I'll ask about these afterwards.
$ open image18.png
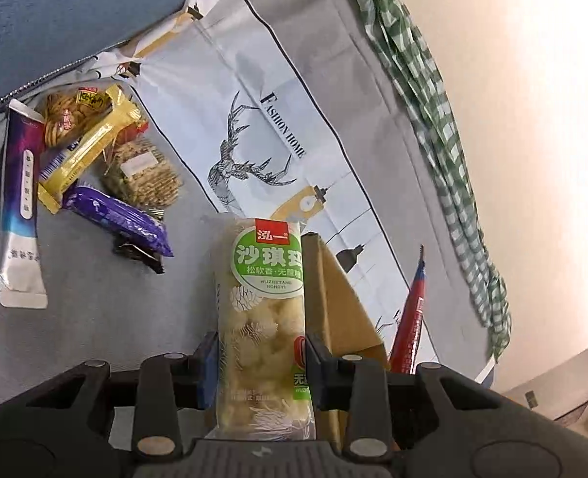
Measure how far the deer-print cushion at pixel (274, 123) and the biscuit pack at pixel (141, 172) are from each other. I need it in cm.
Roughly 35 cm.
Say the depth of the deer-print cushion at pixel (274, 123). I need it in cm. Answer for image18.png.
Roughly 62 cm.
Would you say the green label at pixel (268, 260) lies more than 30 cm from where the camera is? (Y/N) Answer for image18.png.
N.
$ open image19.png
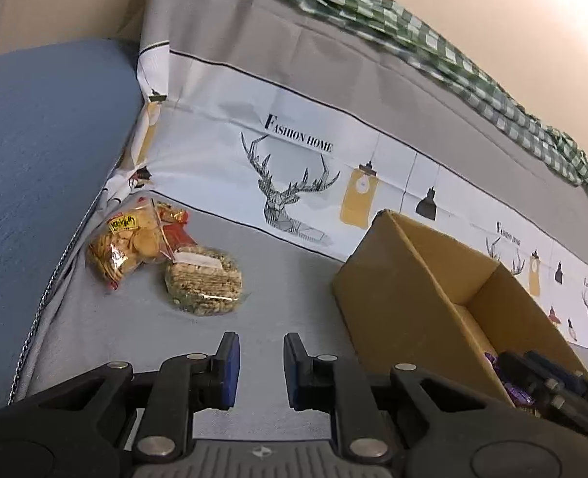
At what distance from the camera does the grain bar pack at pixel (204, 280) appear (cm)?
Roughly 34 cm.
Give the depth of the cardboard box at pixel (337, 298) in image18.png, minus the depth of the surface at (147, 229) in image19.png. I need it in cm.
19 cm.
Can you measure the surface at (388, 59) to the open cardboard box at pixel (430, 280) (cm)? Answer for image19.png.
Roughly 50 cm.
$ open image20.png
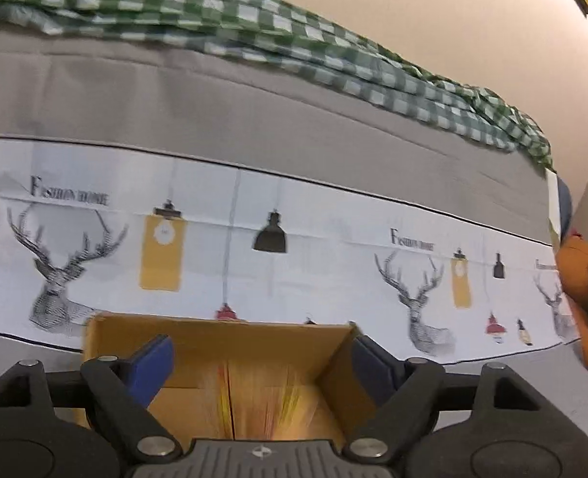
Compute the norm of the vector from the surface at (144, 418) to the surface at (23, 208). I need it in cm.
Roughly 51 cm.
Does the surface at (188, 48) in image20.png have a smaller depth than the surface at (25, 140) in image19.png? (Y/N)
N.
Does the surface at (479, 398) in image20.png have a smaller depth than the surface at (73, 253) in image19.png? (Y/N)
Y.
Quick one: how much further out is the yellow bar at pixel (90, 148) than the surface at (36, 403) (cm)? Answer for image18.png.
Roughly 19 cm.
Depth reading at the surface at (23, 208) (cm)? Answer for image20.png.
Roughly 41 cm.
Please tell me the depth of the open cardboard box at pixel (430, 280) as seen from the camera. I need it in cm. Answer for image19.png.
Roughly 33 cm.
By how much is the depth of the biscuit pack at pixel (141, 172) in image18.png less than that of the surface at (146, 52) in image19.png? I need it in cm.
13 cm.
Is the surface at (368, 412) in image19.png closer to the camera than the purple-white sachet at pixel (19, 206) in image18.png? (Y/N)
Y.
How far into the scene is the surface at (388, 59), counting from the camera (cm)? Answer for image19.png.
Roughly 64 cm.
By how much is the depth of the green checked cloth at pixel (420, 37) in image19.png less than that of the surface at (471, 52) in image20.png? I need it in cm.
15 cm.
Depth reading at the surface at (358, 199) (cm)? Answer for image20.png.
Roughly 64 cm.
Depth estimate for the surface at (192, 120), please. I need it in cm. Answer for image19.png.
Roughly 57 cm.
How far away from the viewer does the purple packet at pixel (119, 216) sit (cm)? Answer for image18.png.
Roughly 28 cm.
